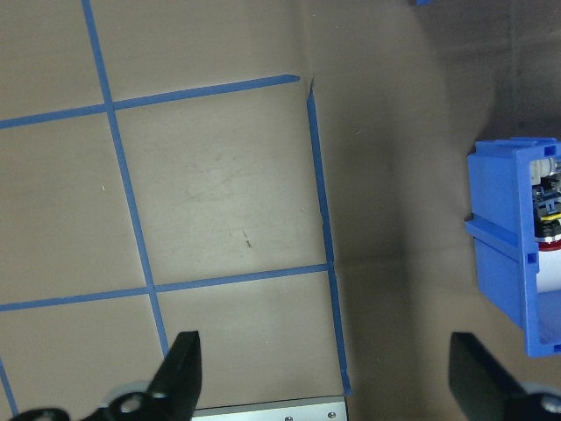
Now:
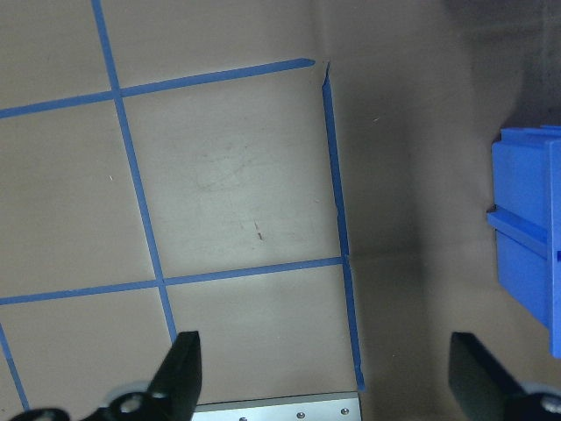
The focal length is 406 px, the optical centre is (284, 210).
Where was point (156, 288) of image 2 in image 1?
[147, 295]
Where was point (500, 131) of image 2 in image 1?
[474, 143]
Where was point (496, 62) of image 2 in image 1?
[470, 78]
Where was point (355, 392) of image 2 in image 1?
[341, 396]
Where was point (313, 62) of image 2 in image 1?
[298, 78]
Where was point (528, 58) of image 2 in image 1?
[499, 74]
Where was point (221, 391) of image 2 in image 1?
[210, 397]
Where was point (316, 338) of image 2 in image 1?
[302, 343]
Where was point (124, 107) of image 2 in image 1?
[116, 119]
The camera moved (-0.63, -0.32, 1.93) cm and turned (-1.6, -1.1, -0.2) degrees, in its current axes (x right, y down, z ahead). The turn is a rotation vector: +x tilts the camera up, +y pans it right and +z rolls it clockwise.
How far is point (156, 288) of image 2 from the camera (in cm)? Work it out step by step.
In image 1: (147, 295)
Lens distortion: small
With the camera's turn undone = (147, 295) rotated by (1.6, 1.1, 0.2) degrees = (156, 282)
Shift in y = 282 - 288 = -6 px, too small to triangulate
Depth by eye ~ 52.8 cm
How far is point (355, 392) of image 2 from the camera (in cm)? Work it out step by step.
In image 1: (341, 396)
Lens distortion: small
With the camera's turn undone = (341, 396) rotated by (1.6, 1.1, 0.2) degrees = (348, 383)
Shift in y = 383 - 392 = -9 px, too small to triangulate
Depth by eye ~ 54.8 cm
